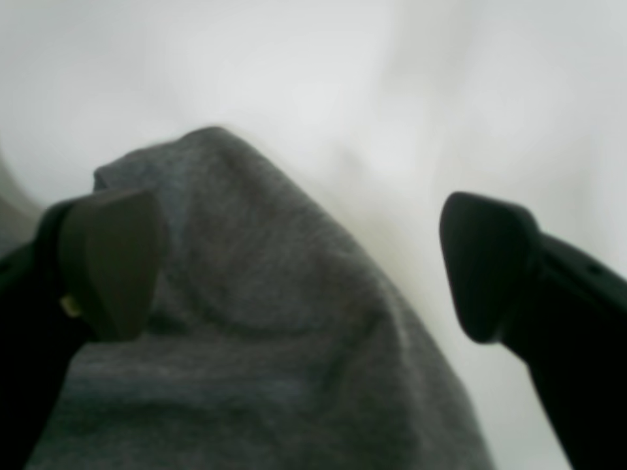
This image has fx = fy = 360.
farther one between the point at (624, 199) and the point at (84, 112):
the point at (84, 112)
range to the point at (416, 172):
19.5cm
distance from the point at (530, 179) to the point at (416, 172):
5.8cm
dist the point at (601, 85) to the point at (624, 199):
6.6cm
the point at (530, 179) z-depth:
19.0cm
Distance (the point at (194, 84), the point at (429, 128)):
14.1cm
